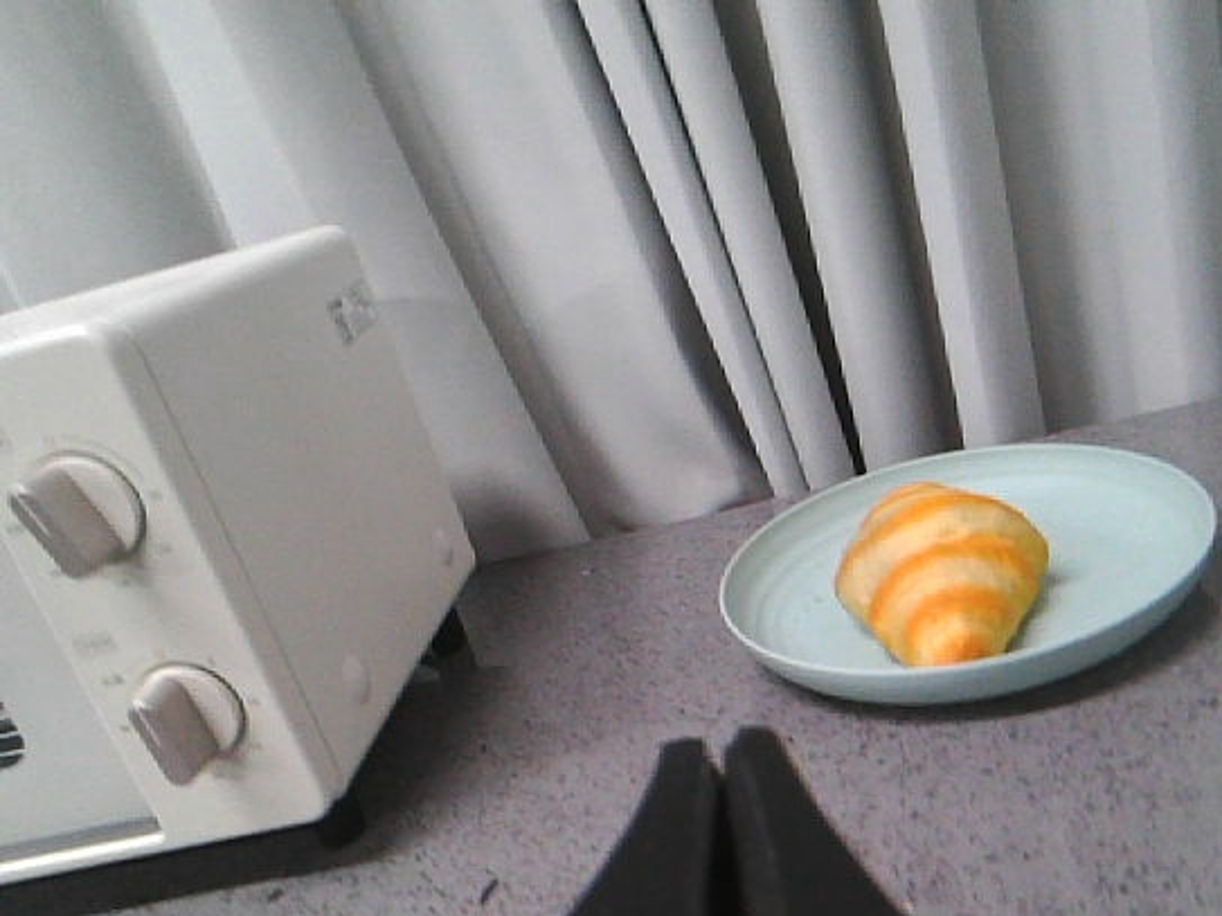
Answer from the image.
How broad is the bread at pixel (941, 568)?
approx. 0.074 metres

